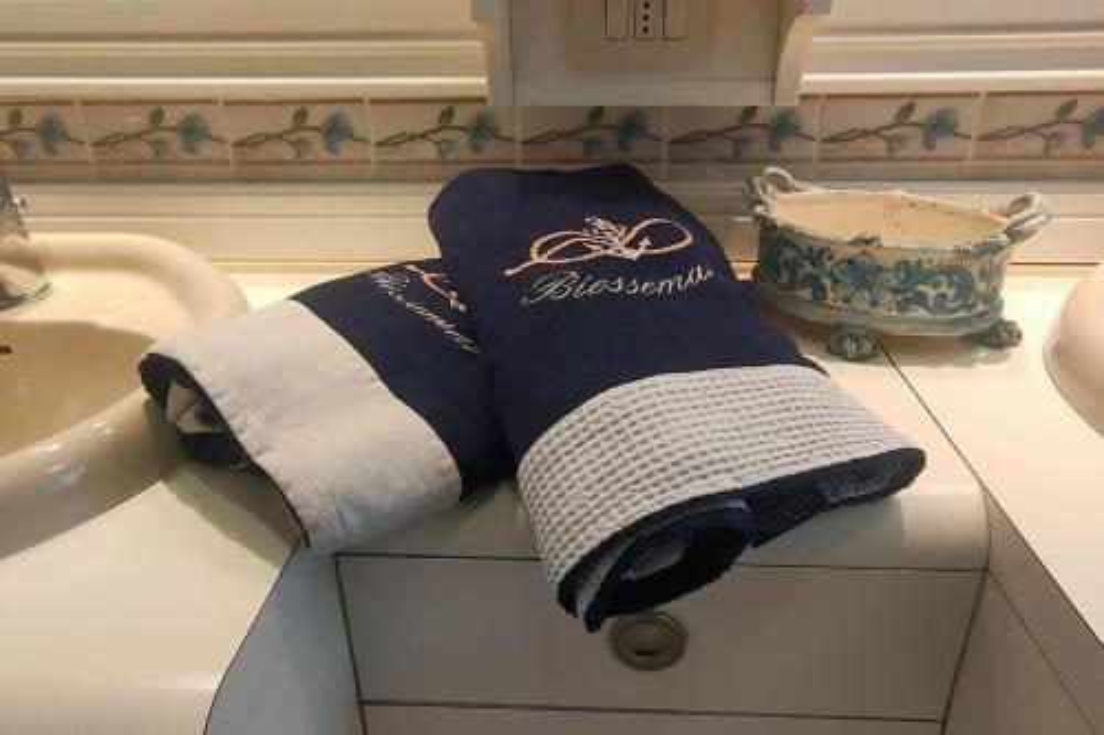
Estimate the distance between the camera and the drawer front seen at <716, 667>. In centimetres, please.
Roughly 98.8 centimeters.
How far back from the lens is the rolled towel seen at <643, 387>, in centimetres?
The depth is 88.8 centimeters.
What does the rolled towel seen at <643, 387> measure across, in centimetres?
20.1 centimeters, roughly.
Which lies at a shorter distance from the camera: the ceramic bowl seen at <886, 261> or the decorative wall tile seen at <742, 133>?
The ceramic bowl, I think.
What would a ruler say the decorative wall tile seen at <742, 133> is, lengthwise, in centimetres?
Around 14.0 centimeters, longest side.
